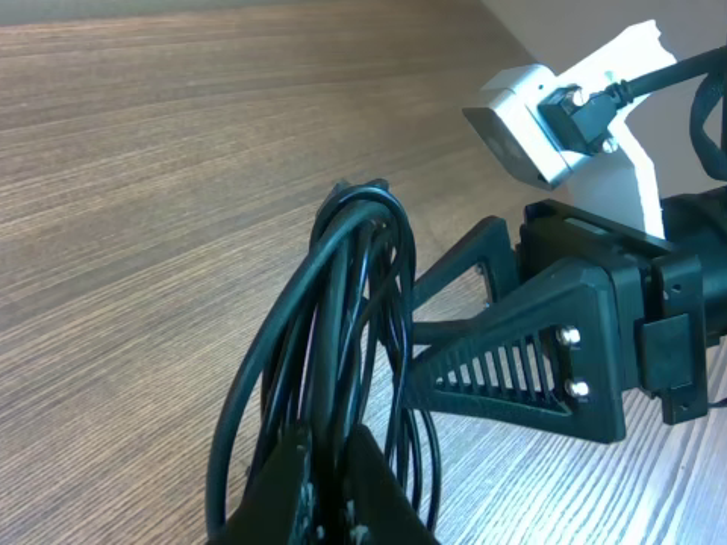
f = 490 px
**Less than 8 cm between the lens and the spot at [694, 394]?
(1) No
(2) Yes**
(1) No

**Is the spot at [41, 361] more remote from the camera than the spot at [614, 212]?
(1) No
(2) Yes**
(2) Yes

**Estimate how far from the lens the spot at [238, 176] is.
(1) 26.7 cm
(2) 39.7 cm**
(2) 39.7 cm

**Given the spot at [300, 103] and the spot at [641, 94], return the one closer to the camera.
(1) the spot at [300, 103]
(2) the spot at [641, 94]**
(2) the spot at [641, 94]

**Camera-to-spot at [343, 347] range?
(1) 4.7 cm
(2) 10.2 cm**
(2) 10.2 cm

